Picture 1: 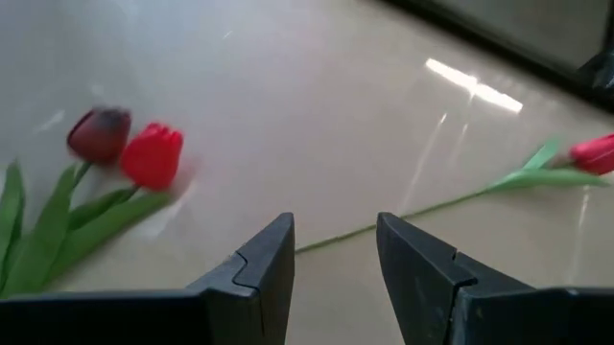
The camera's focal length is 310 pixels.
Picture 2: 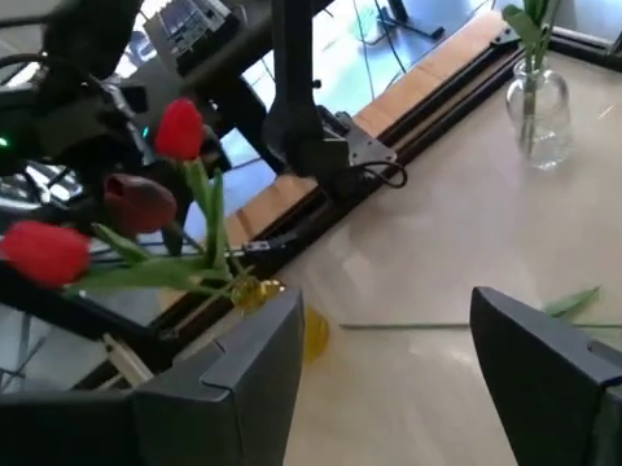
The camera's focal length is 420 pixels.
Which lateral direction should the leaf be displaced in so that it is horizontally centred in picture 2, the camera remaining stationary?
left

